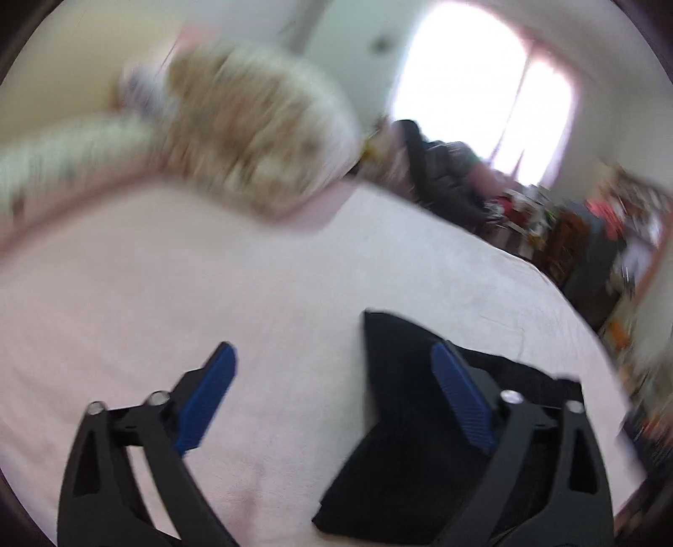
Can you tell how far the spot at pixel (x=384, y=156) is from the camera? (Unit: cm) 200.1cm
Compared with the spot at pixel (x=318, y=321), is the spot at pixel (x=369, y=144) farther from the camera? Yes
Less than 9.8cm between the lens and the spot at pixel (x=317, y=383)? No
